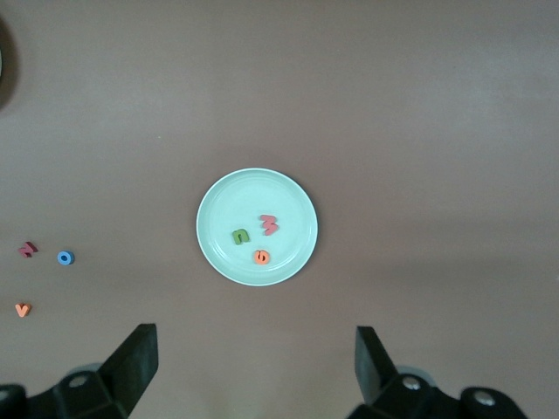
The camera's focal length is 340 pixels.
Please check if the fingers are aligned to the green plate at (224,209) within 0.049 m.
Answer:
no
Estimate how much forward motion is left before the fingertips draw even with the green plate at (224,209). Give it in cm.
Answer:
about 40.7 cm
